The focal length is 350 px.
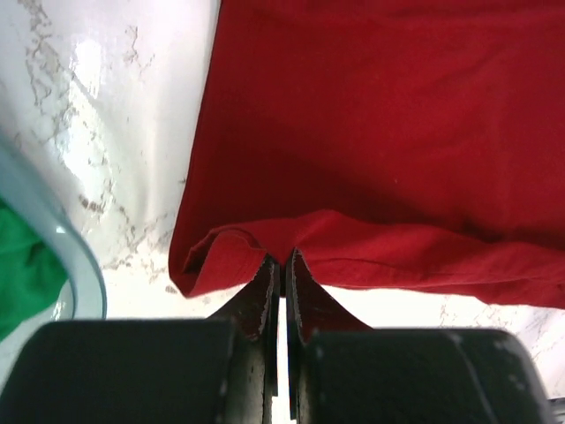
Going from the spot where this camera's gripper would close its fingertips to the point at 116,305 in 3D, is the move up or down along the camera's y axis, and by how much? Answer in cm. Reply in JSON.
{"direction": "down", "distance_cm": 5.1}

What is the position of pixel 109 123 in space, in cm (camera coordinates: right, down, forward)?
(-10.5, -5.3, 20.3)

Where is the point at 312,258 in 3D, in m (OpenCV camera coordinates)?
(0.019, 0.034, 0.268)

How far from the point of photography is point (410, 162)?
0.284 m

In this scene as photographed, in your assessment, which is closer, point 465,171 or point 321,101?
point 321,101

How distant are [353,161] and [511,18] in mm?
152

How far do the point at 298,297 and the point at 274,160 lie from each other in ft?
0.550

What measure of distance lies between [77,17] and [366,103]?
0.182 m

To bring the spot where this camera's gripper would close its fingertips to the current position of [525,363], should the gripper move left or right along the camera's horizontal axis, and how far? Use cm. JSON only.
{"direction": "right", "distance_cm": 2.5}

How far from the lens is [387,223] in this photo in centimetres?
30.2

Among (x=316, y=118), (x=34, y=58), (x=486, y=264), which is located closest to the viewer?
(x=34, y=58)

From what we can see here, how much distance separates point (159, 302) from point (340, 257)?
148 mm

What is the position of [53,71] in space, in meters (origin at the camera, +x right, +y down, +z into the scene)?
(-0.125, -0.076, 0.183)

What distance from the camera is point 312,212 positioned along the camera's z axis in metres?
0.271

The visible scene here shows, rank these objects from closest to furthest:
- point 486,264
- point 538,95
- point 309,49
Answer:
1. point 309,49
2. point 538,95
3. point 486,264

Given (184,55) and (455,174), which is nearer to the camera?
(184,55)

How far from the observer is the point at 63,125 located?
0.196 meters

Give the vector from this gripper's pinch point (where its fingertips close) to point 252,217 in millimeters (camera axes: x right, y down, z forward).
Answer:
(-25, -16, 110)

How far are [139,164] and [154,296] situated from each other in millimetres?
107

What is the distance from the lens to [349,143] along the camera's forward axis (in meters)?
0.260

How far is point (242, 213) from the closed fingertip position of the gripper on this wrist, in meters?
0.113

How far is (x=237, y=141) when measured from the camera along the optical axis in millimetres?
233

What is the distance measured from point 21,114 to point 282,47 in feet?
0.501

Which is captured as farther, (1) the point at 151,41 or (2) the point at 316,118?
(2) the point at 316,118

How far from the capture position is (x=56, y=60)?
0.182m

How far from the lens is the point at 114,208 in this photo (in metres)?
0.227

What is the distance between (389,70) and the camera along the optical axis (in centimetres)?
24.1
